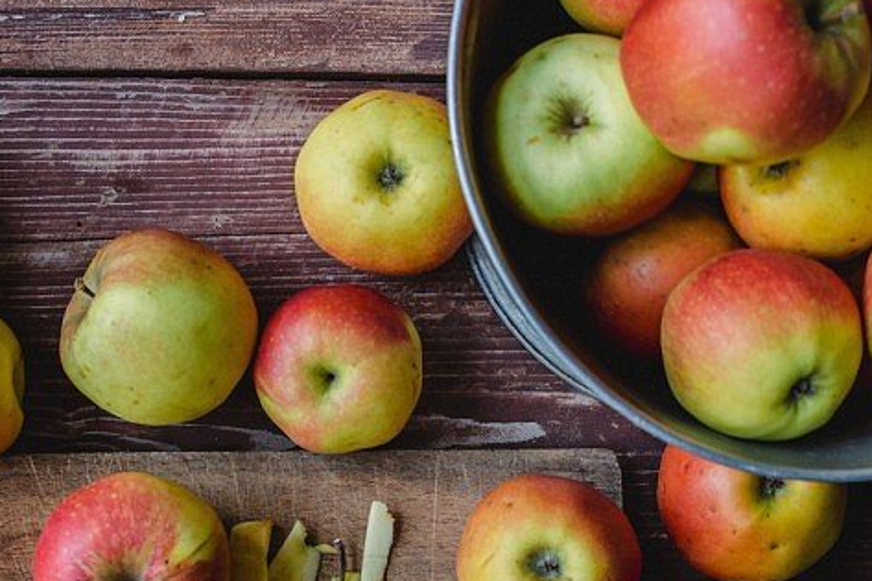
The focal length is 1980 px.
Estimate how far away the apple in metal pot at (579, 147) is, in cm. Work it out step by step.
Edge pixels: (522, 55), (627, 231)
True span ≈ 6.9 cm
Span in pixels = √((627 - 522)² + (231 - 55)²) = 205 px
Depth = focal length · true span / span in pixels = 1980 · 6.9 / 205 = 66.6 cm
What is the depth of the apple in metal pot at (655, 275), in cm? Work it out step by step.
Edge pixels: (707, 207), (608, 337)
True span ≈ 5.7 cm
Span in pixels = √((707 - 608)² + (337 - 207)²) = 163 px
Depth = focal length · true span / span in pixels = 1980 · 5.7 / 163 = 69.2 cm
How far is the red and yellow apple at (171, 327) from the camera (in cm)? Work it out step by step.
Edge pixels: (61, 327), (259, 327)
True span ≈ 7.4 cm
Span in pixels = 259 - 61 = 198 px
Depth = focal length · true span / span in pixels = 1980 · 7.4 / 198 = 74.0 cm
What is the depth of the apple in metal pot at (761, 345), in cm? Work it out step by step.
Edge pixels: (659, 345), (864, 345)
True span ≈ 6.8 cm
Span in pixels = 864 - 659 = 205 px
Depth = focal length · true span / span in pixels = 1980 · 6.8 / 205 = 65.7 cm
